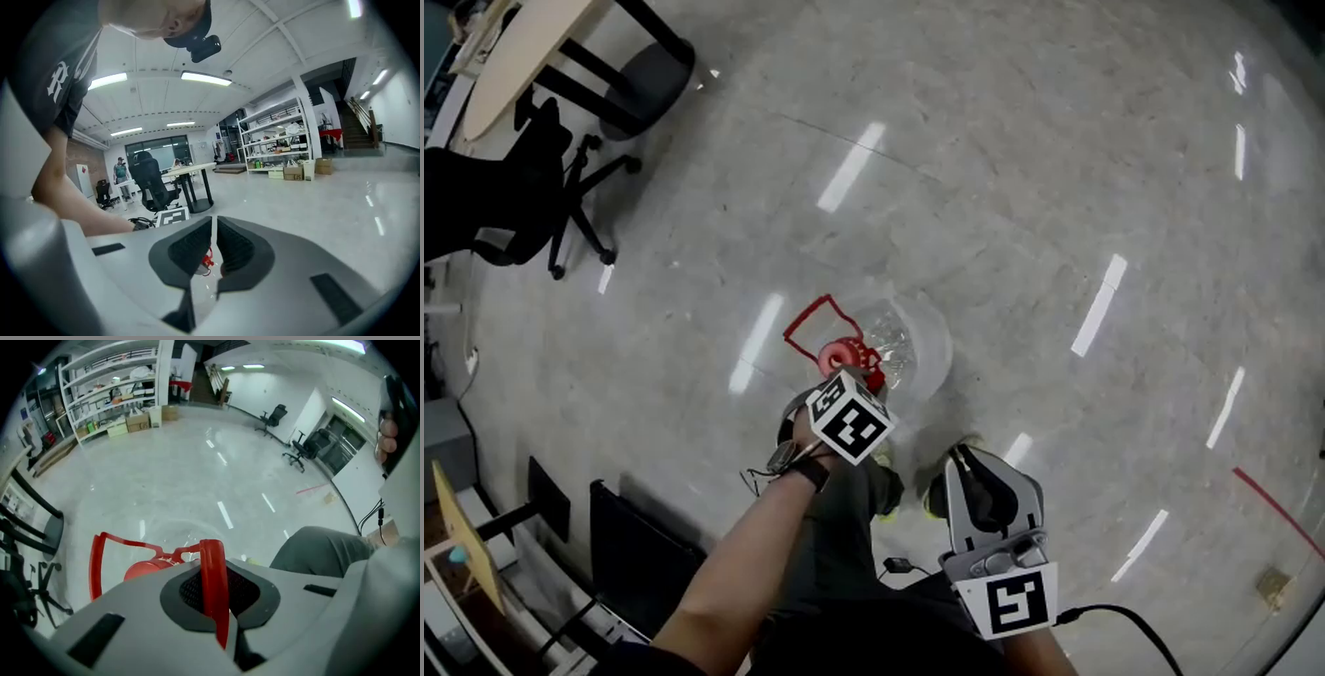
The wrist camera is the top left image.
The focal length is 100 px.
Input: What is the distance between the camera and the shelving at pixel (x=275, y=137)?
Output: 231 cm
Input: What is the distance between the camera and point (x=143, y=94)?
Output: 192 cm
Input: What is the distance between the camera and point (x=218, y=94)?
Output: 291 cm
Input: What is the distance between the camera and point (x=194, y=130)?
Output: 568 cm
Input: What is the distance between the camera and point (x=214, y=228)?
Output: 115 cm
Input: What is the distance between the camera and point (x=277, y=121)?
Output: 213 cm
